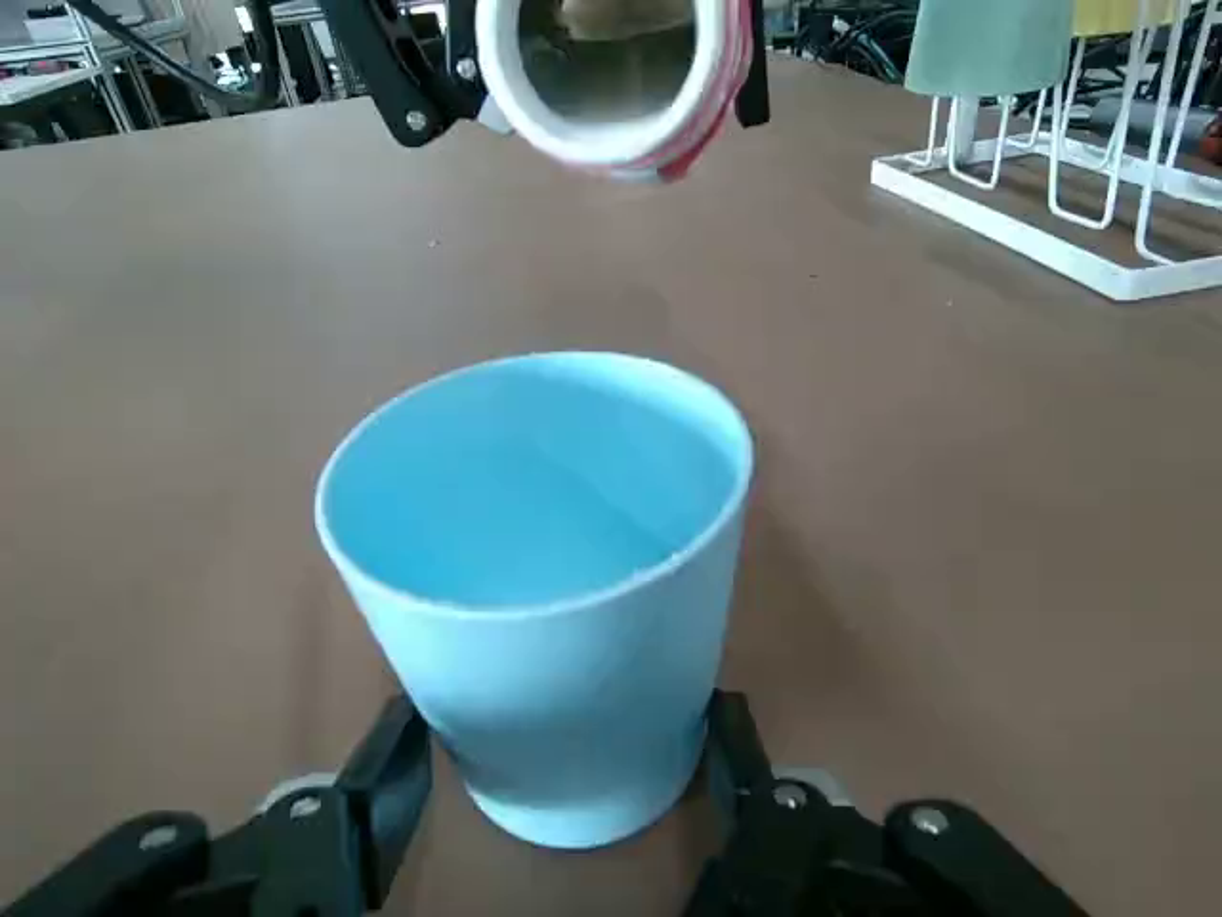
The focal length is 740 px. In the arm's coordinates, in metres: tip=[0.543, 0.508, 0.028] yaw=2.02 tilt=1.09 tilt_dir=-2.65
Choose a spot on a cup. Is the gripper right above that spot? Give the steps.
Cup: pixel (547, 575)
Spot straight below the gripper: (586, 785)
Offset right in the image ≈ -0.006 m
Offset up in the image ≈ 0.035 m
Image right, in the arm's axes = (cos(yaw), sin(yaw)) = (cos(2.02), sin(2.02)) = (-0.434, 0.901)
Image up, in the arm's axes = (-sin(yaw), cos(yaw)) = (-0.901, -0.434)
Move = offset right × image right + offset up × image up = -0.006 × (-0.434, 0.901) + 0.035 × (-0.901, -0.434) = (-0.029, -0.021) m
Target = tip + move = (0.543, 0.508) + (-0.029, -0.021) = (0.514, 0.487) m
Distance to move = √((-0.029)² + (-0.021)²) = 0.036 m
Lined up (within 0.02 m)? 0.036 ≥ 0.02, so no
